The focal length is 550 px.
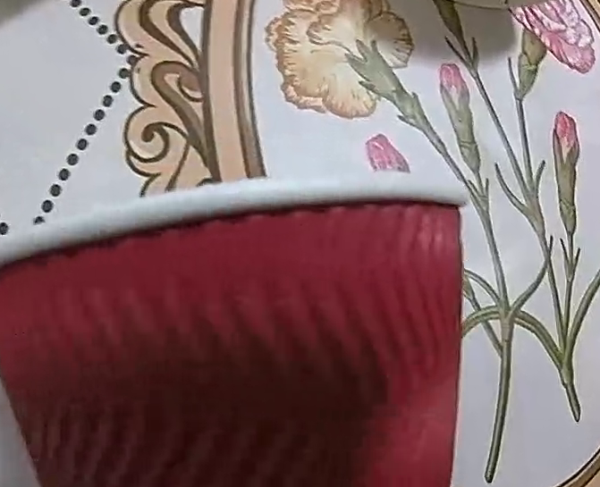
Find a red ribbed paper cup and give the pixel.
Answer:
(234, 476)

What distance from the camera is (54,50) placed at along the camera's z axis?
14.3 cm

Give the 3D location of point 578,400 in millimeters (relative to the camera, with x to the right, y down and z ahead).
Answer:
(90, 44, 153)

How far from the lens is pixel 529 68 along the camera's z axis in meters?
0.171

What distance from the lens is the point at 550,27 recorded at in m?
0.178

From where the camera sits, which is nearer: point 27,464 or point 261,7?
point 27,464

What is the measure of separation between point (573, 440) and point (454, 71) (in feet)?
0.390

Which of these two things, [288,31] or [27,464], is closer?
[27,464]

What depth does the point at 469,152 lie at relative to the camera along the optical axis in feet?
0.522

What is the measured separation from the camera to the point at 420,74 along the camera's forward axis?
161 mm

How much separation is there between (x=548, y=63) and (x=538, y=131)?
0.098 ft

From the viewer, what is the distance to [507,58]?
6.67 inches

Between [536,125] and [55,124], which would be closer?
[55,124]

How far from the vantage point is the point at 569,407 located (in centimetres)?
15.2

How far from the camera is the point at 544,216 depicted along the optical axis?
0.160 meters

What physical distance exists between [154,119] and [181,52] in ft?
0.074

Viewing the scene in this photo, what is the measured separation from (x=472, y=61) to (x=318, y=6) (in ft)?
0.166

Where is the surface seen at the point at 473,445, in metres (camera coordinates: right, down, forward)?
(0.051, 0.054, 0.143)
